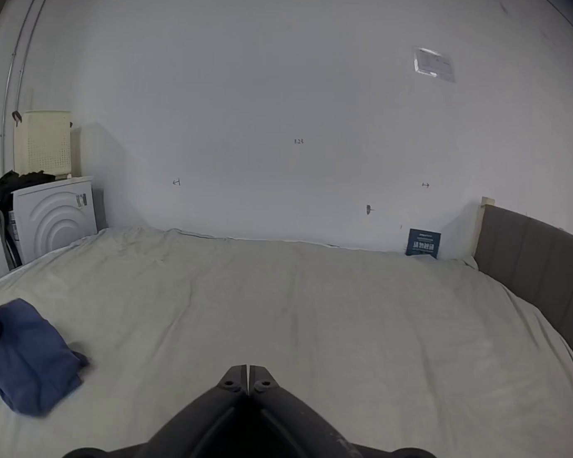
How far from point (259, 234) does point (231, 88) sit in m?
0.754

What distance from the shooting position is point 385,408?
26.5 centimetres

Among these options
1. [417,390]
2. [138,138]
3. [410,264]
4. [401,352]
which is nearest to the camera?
[417,390]

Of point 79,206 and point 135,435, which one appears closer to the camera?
point 135,435

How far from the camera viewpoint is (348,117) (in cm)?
100.6

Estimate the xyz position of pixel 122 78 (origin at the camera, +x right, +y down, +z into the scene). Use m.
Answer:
(-0.968, -1.014, 1.072)

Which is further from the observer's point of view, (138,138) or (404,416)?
(138,138)

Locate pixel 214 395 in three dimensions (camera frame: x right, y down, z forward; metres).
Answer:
(-0.026, 0.062, 0.070)

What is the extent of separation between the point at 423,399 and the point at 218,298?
48.3cm

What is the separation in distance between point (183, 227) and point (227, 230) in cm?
26.9

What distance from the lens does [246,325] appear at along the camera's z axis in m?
0.440

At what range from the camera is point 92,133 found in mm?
1184

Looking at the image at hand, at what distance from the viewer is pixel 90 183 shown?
111.0cm

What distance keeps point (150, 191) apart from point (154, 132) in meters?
0.345

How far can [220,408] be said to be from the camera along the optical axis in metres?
0.062

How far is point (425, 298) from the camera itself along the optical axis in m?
0.596

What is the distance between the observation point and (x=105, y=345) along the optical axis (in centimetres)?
31.3

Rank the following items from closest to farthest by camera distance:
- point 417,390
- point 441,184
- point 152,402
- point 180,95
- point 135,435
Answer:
point 135,435 < point 152,402 < point 417,390 < point 441,184 < point 180,95

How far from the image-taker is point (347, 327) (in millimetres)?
460

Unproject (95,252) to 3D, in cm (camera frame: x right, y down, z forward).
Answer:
(-77.6, 7.0, 75.0)

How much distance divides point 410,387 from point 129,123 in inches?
66.47

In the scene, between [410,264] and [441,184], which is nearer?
[410,264]

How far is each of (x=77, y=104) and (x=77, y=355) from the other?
189.0cm
